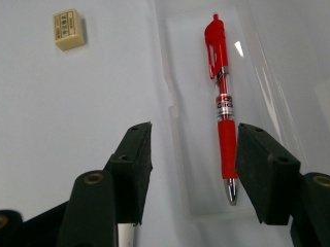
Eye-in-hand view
(1) Which is the far one, the red pen at (x=223, y=103) or point (x=15, y=44)?
(a) point (x=15, y=44) (b) the red pen at (x=223, y=103)
Solution: (a)
(2) i need the depth for point (x=178, y=229)
(a) 14.3 cm (b) 30.2 cm
Solution: (a)
(3) Which has the larger distance to the camera, point (x=112, y=165) or the small beige eraser at (x=67, y=29)?
(a) the small beige eraser at (x=67, y=29) (b) point (x=112, y=165)
Solution: (a)
(4) What is the direct line distance between the red pen at (x=223, y=103) and point (x=288, y=15)?
(a) 6.7 cm (b) 10.1 cm
Solution: (b)
(5) the depth at point (x=288, y=15)?
(a) 43.9 cm (b) 68.4 cm (c) 18.1 cm (d) 28.2 cm
Solution: (c)
(6) Would point (x=147, y=84) be farther from the viewpoint than point (x=161, y=215)?
(a) Yes (b) No
Solution: (a)
